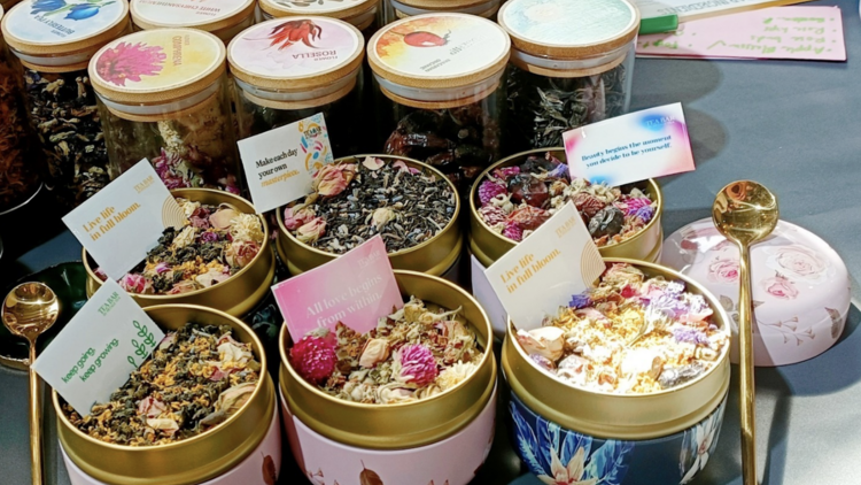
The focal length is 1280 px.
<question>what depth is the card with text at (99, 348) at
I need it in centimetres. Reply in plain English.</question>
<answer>The estimated depth of the card with text at (99, 348) from the camera is 51.6 centimeters.</answer>
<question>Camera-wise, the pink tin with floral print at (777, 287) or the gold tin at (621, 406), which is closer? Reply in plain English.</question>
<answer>Of the pink tin with floral print at (777, 287) and the gold tin at (621, 406), the lower depth value goes to the gold tin.</answer>
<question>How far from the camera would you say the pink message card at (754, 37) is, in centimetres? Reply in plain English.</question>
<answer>The estimated depth of the pink message card at (754, 37) from the camera is 83.0 centimeters.</answer>
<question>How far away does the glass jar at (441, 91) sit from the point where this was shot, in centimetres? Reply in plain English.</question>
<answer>Along the camera's viewing axis, the glass jar at (441, 91) is 59.2 centimeters out.</answer>
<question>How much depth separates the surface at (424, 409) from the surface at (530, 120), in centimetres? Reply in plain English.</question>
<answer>Along the optical axis, the surface at (530, 120) lies beyond the surface at (424, 409) by 15.2 centimeters.</answer>
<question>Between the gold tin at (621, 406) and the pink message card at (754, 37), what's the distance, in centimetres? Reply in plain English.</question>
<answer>The distance from the gold tin at (621, 406) to the pink message card at (754, 37) is 41.4 centimeters.</answer>
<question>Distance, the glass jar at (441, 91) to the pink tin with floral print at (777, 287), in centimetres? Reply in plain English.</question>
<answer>The vector from the glass jar at (441, 91) to the pink tin with floral print at (777, 287) has a length of 17.9 centimeters.</answer>
